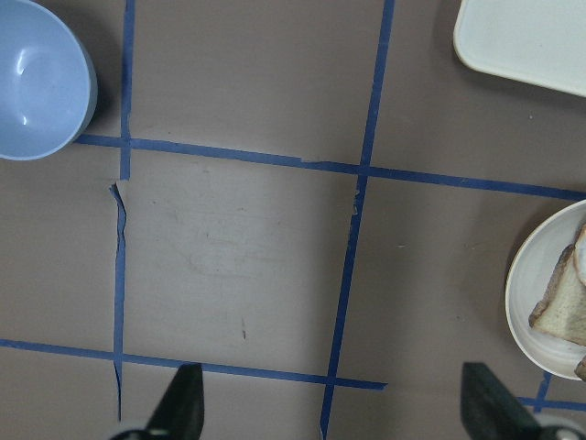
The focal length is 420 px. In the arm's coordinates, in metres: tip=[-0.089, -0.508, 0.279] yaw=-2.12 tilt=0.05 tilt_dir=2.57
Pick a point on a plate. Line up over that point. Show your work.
Plate: at (556, 355)
Where the gripper would land: (309, 230)
Offset right in the image: about 0.265 m
Offset up in the image: about -0.142 m
Image right, in the arm's axes = (cos(yaw), sin(yaw)) = (cos(-2.12), sin(-2.12)) = (-0.522, -0.853)
Image up, in the arm's axes = (-sin(yaw), cos(yaw)) = (0.853, -0.522)
Move = offset right * image right + offset up * image up = 0.265 * (-0.522, -0.853) + (-0.142) * (0.853, -0.522) = (-0.259, -0.152) m
New position = tip + move = (-0.089, -0.508) + (-0.259, -0.152) = (-0.348, -0.660) m
Length of the move = sqrt((-0.259)^2 + (-0.152)^2) = 0.300 m
Lined up before moving (within 0.02 m)? 0.300 >= 0.02, so no
